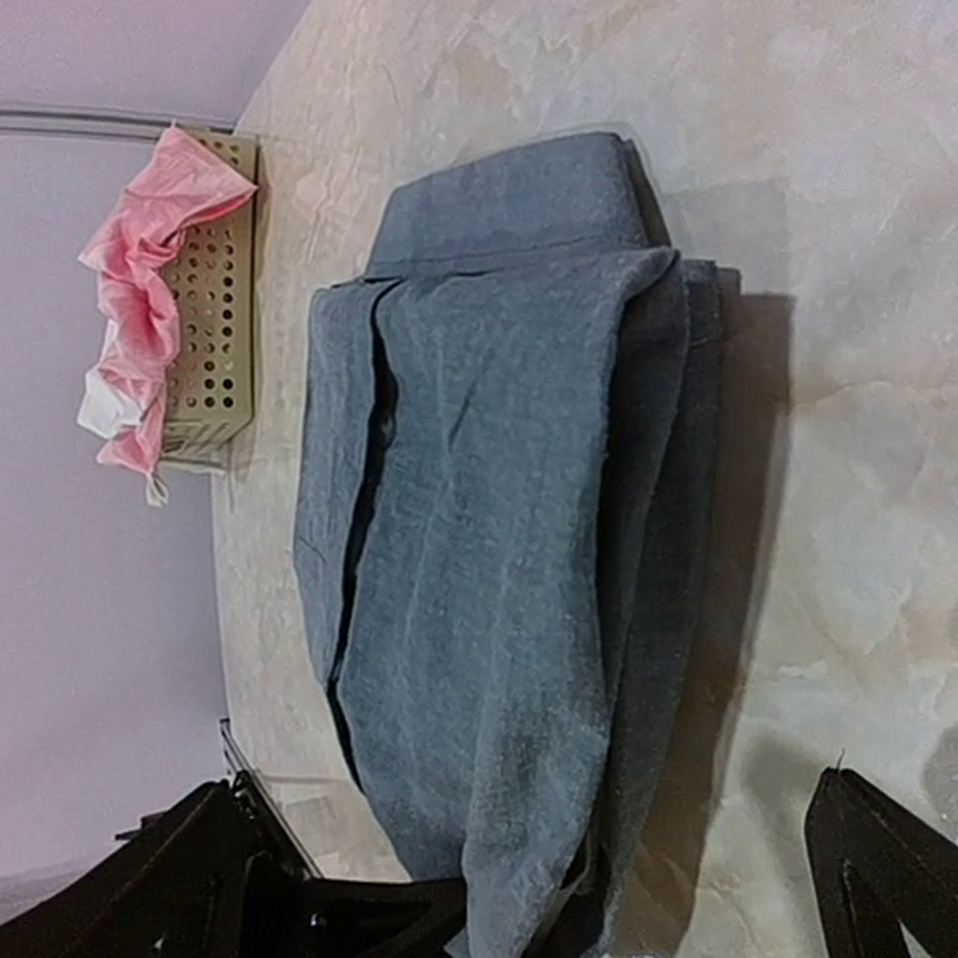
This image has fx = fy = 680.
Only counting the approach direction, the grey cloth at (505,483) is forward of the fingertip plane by 2.9 inches.
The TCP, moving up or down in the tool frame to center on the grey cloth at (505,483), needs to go 0.9 inches up.
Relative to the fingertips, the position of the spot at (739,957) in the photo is lower.
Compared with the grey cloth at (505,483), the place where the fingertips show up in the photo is lower.
